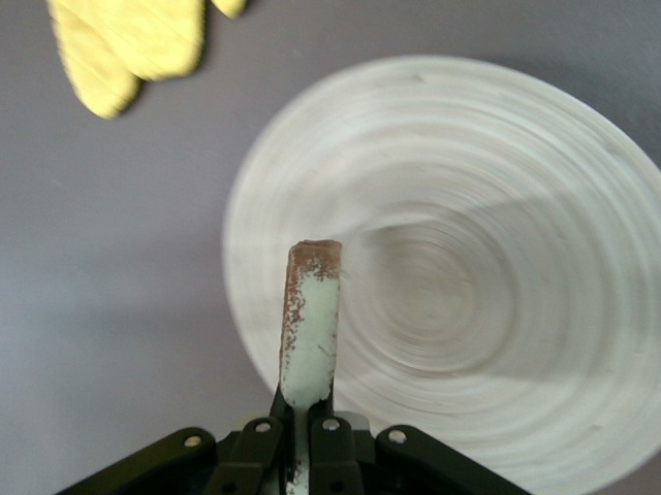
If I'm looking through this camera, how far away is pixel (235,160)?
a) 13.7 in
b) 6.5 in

a

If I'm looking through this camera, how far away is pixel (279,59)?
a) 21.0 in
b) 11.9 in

b

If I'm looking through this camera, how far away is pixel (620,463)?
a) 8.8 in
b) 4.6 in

a

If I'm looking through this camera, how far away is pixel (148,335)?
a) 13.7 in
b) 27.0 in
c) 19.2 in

c

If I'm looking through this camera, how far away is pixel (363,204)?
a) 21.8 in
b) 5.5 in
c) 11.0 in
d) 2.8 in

c

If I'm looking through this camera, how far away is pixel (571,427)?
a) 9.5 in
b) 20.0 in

a

